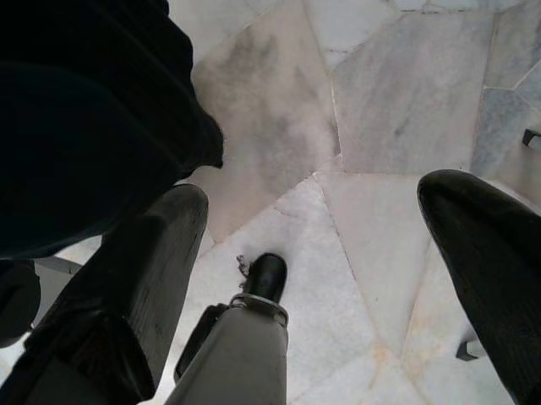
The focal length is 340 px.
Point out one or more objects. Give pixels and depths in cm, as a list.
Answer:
- marble floor (397, 109): 61.5 cm

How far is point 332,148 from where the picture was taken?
62.2 centimetres

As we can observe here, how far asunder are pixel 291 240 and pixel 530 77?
514 millimetres

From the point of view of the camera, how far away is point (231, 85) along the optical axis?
63.9 cm

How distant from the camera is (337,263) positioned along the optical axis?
0.619 metres

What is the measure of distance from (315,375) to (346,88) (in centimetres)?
53.2

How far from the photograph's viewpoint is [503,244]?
6.8 cm

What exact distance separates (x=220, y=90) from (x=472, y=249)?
61.7 cm

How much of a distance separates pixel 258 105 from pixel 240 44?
0.405 ft

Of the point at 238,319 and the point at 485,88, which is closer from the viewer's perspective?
the point at 238,319

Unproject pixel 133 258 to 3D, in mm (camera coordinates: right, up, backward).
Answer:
(-25, -11, -63)

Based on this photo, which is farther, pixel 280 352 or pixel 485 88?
pixel 485 88

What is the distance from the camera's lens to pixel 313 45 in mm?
630

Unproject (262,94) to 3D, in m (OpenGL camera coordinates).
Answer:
(-0.015, 0.189, -0.634)

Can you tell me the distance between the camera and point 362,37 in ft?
2.047

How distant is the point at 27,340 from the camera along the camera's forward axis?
0.057 metres

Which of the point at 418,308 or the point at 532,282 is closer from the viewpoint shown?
the point at 532,282

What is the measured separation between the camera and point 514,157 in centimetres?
59.8
